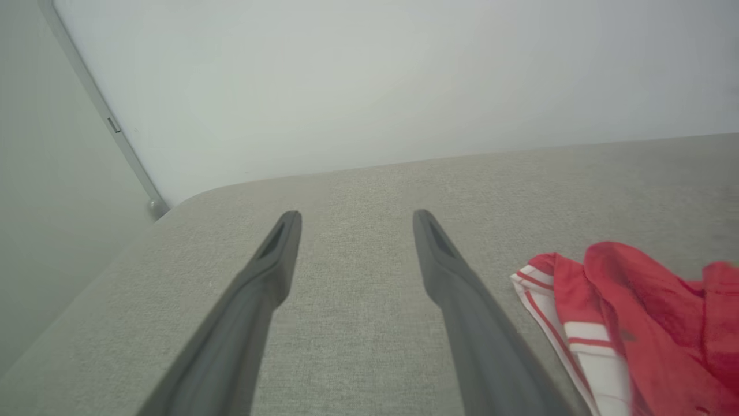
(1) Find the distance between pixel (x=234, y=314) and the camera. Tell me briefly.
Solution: It's about 6 centimeters away.
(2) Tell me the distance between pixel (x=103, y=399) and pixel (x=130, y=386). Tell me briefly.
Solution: My estimate is 2 centimeters.
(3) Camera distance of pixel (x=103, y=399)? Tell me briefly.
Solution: About 20 centimeters from the camera.
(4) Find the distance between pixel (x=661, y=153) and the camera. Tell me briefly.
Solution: Approximately 37 centimeters.
